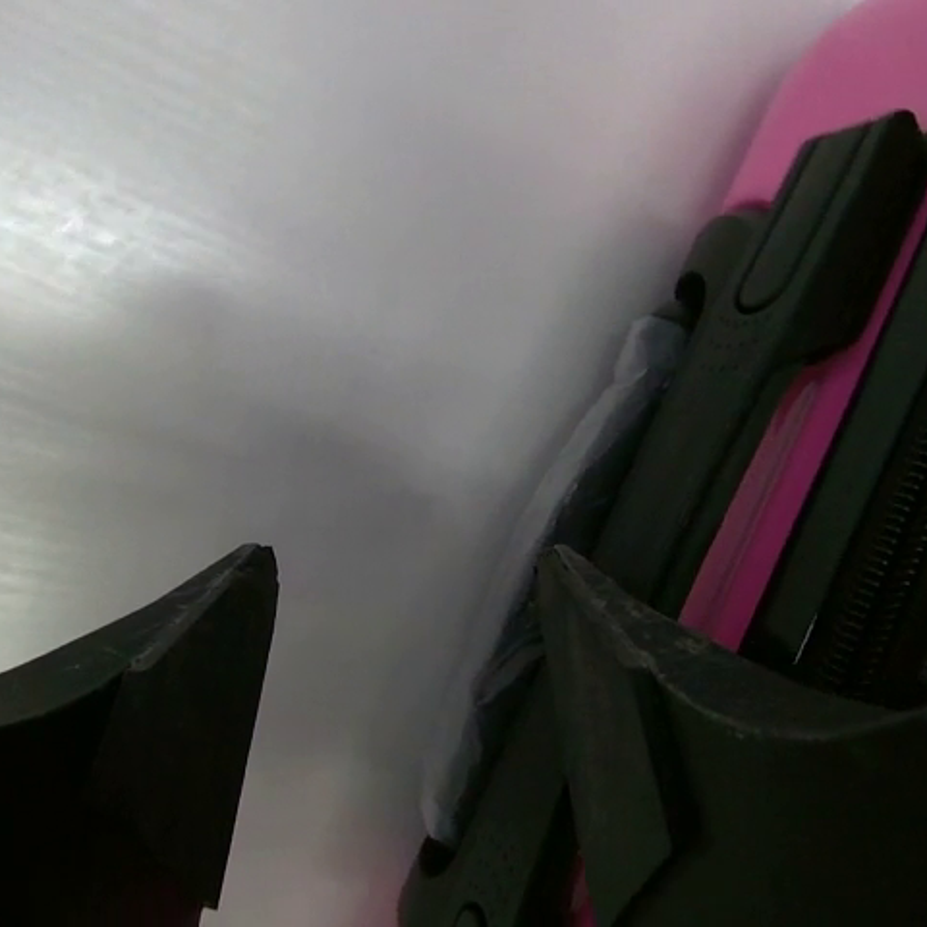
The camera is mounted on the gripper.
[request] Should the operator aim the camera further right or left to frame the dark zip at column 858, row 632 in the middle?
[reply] right
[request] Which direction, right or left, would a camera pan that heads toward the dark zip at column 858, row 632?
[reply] right
